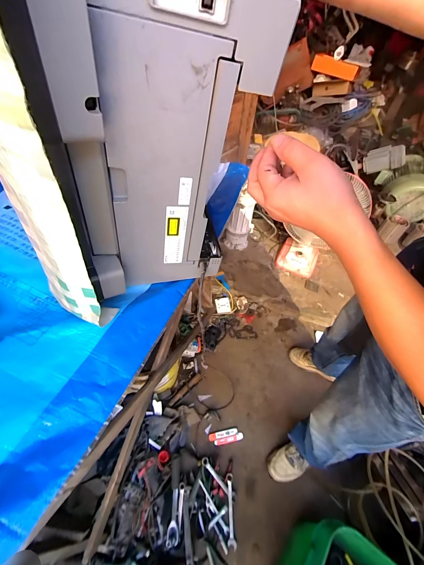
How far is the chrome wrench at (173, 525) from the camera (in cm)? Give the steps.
Opposite edges: (178, 455), (171, 549)
Real size across the view ~ 32.9 cm
Size in pixels = sqrt((178 - 171)**2 + (549 - 455)**2) = 94 px
Focal length ~ 240 px
Distance = focal length * real size / size in pixels = 240 * 32.9 / 94 = 84.0 cm
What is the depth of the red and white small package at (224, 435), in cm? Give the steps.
Opposite edges: (208, 438), (237, 429)
Real size across the view ~ 12.5 cm
Size in pixels = sqrt((237 - 208)**2 + (438 - 429)**2) = 30 px
Distance = focal length * real size / size in pixels = 240 * 12.5 / 30 = 100.0 cm
